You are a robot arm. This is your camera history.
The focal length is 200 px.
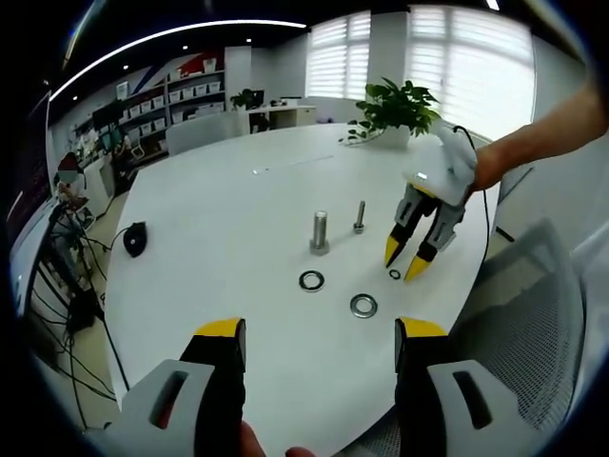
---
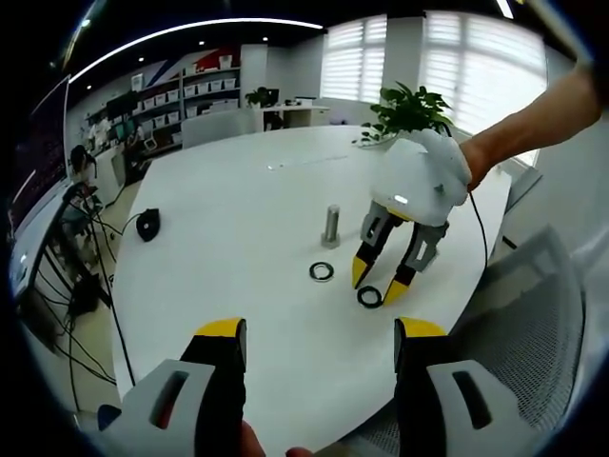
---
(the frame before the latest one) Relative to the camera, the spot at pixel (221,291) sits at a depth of 25 centimeters.
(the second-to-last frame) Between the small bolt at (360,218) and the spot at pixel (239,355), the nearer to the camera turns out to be the spot at pixel (239,355).
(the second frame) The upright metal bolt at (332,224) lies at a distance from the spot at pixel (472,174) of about 21 centimeters.
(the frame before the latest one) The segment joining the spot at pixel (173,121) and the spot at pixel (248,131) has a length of 217 centimeters.
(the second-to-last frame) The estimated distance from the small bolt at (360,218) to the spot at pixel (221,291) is 25 centimeters.
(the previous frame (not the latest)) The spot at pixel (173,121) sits 280 centimeters from the camera.
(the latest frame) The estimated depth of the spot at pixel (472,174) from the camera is 16 centimeters.
